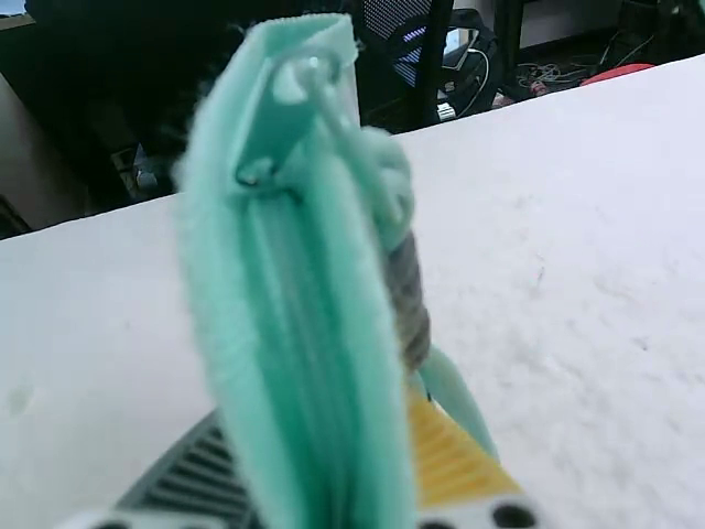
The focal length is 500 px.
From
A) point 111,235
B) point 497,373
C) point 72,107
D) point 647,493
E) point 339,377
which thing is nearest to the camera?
point 339,377

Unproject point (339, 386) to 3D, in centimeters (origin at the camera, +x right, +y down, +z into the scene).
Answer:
(-0.3, 2.9, 11.9)

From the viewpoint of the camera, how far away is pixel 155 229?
43.1 cm

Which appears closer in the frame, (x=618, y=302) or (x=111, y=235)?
(x=618, y=302)

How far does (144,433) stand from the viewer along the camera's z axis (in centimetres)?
28.3

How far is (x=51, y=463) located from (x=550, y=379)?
28.1cm

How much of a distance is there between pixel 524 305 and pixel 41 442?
0.990 feet

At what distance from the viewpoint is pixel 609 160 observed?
1.445 feet

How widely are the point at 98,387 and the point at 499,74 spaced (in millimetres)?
1365

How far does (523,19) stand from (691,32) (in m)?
0.60

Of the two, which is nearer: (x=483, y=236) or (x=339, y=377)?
(x=339, y=377)

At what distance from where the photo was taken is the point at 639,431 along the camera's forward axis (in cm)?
25.3

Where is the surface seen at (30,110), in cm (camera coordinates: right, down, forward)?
(-75.9, -36.5, 116.9)

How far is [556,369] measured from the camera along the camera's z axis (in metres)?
0.29

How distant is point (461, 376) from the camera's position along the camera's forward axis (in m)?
0.29

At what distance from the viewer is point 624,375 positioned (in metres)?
0.28

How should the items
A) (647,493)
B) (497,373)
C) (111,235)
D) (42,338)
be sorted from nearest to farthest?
1. (647,493)
2. (497,373)
3. (42,338)
4. (111,235)

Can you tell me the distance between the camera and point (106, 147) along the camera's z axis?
55.22 inches

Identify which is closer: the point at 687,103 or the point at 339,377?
the point at 339,377

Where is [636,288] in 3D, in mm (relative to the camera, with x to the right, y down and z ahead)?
(184, 14, 325)

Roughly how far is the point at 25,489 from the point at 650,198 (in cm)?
46.1

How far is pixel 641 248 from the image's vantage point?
13.90 inches

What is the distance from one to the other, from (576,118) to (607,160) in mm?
83
